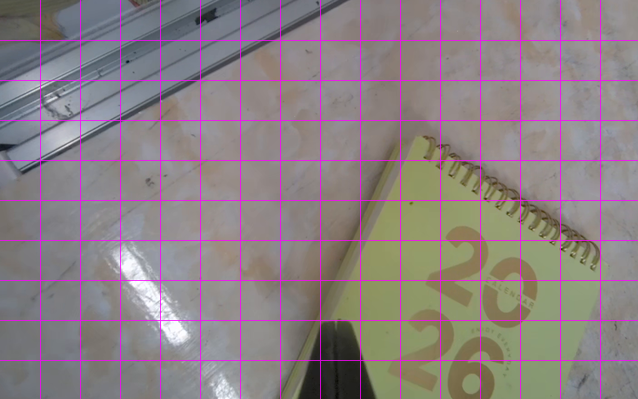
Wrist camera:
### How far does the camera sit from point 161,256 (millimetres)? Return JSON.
{"estimate_mm": 151}

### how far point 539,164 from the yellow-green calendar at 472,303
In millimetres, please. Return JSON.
{"estimate_mm": 92}

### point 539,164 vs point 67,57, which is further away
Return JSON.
{"estimate": "point 539,164"}

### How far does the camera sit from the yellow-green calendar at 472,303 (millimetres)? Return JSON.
{"estimate_mm": 165}

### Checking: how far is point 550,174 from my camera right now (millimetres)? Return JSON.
{"estimate_mm": 184}

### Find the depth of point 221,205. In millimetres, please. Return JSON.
{"estimate_mm": 152}

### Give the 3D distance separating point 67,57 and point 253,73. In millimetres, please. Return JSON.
{"estimate_mm": 96}

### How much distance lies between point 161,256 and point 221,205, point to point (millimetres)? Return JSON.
{"estimate_mm": 34}

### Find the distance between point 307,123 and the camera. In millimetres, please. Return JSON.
{"estimate_mm": 154}

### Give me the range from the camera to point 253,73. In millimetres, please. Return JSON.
{"estimate_mm": 147}

